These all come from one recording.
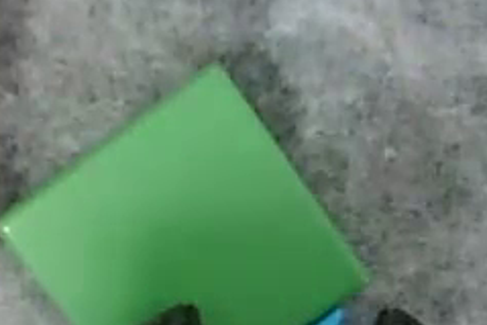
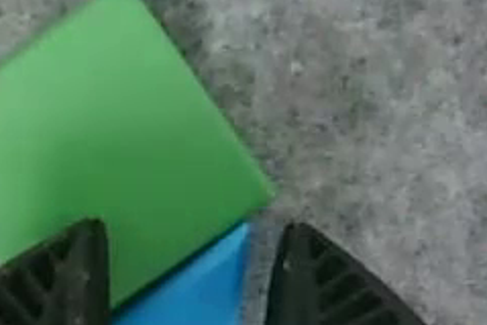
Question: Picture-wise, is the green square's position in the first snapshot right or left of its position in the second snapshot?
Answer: Right.

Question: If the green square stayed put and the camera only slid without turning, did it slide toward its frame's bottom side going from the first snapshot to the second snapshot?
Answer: Yes.

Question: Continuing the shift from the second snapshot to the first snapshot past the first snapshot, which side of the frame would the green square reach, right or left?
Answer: Right.

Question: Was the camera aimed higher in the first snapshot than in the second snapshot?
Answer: Yes.

